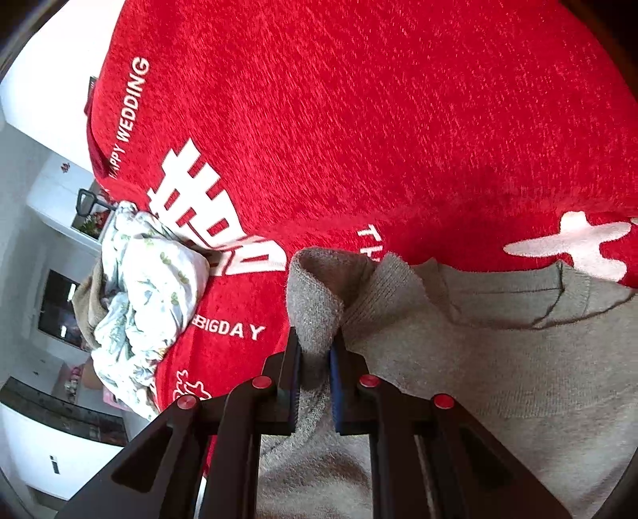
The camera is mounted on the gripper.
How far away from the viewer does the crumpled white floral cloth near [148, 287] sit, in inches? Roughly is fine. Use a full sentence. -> Along the camera's viewing axis, the crumpled white floral cloth near [148, 287] is 20 in out.
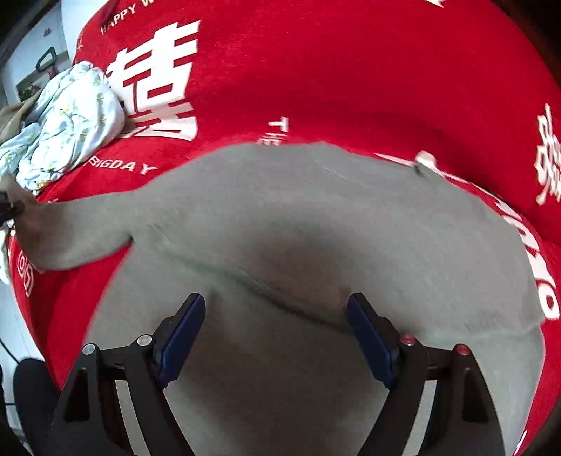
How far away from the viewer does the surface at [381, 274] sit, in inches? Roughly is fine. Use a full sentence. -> Along the camera's viewing axis, the surface at [381, 274] is 6 in out.
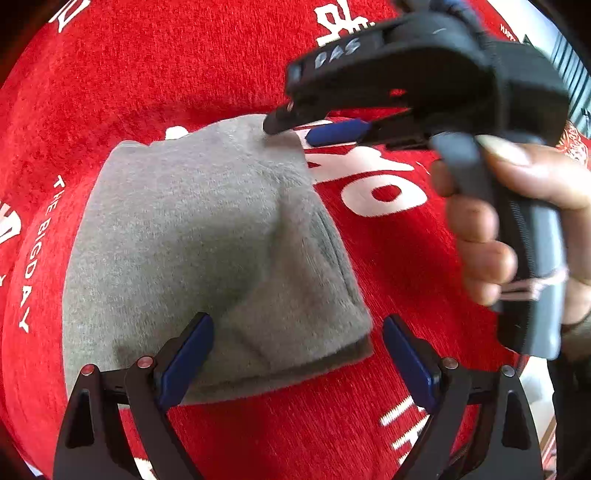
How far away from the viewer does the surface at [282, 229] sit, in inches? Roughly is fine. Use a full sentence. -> Along the camera's viewing axis, the surface at [282, 229] is 6 in out.
